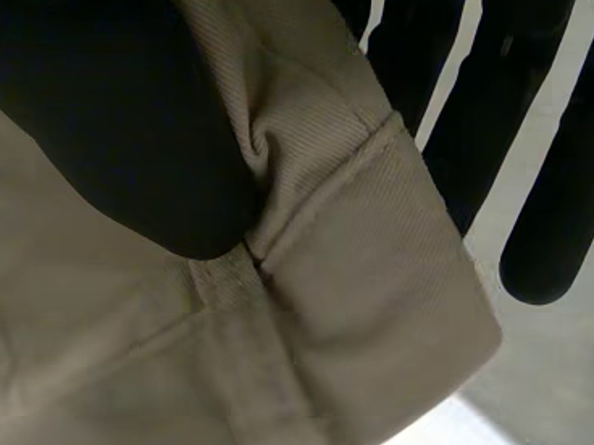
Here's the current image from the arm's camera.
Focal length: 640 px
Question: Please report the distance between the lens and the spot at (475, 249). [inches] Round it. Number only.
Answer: 24

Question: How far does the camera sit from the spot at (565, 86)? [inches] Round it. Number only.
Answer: 23

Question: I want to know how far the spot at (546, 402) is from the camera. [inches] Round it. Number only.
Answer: 22

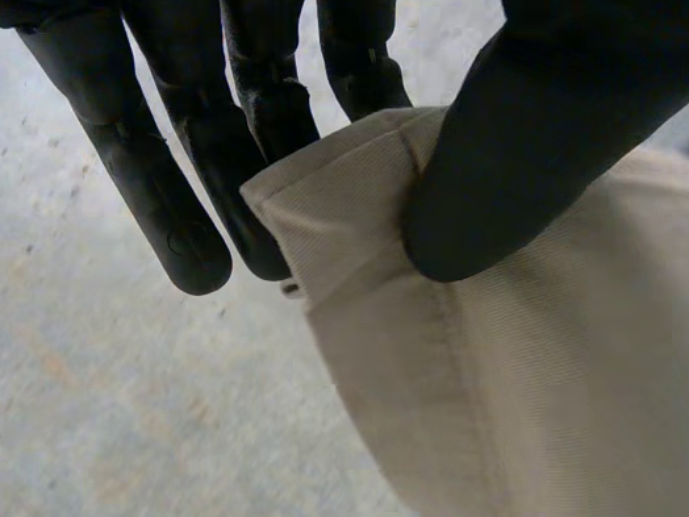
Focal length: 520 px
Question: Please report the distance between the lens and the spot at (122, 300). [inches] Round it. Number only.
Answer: 29

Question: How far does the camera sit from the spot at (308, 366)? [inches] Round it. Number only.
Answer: 29

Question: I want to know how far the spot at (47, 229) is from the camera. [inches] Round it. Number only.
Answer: 29

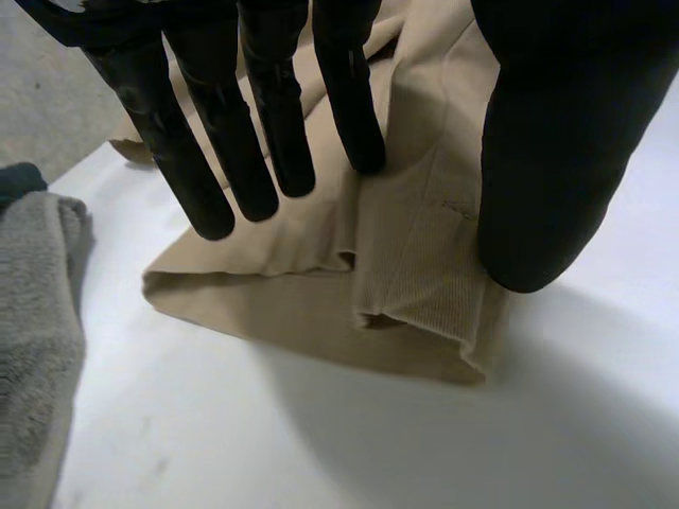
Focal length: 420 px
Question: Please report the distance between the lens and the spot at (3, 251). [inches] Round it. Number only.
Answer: 9

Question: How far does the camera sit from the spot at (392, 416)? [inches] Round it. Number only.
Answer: 5

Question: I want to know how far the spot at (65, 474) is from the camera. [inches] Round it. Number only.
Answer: 6

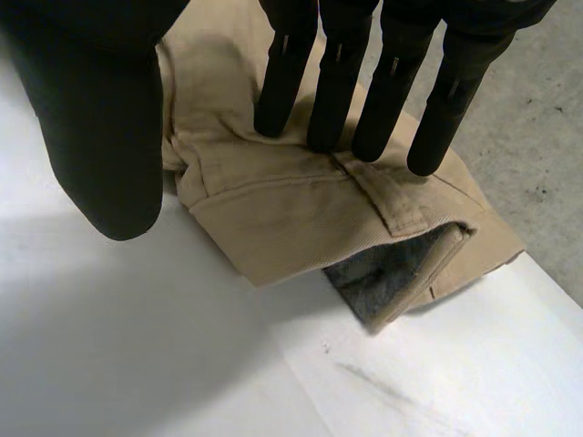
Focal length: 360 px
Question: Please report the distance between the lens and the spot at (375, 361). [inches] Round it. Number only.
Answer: 7

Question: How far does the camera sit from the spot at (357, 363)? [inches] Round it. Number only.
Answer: 6

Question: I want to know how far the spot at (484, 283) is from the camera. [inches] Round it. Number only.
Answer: 12

